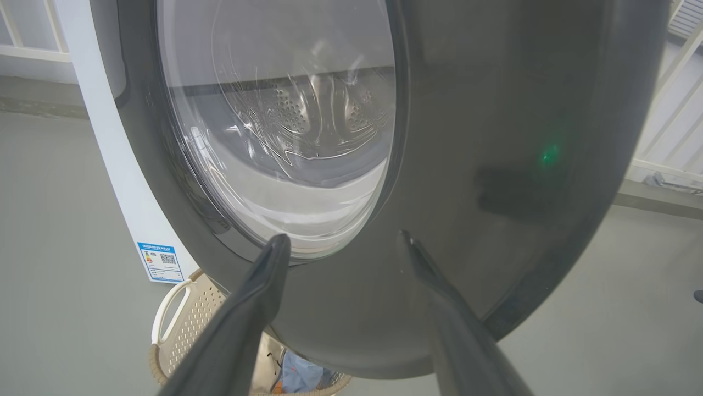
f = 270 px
I need to know: is pixel (66, 194) over 40cm from the camera? Yes.
Check whether the distance from the camera to pixel (636, 314) exceeds 40cm. Yes.
Am I right that pixel (539, 335) is closer to the camera than pixel (175, 318), or not? No.
Identify the one closer to the camera: pixel (590, 322) or pixel (597, 364). Pretty sure it's pixel (597, 364).
From the camera, how far is pixel (54, 282), in centimetres? It's 51cm away.
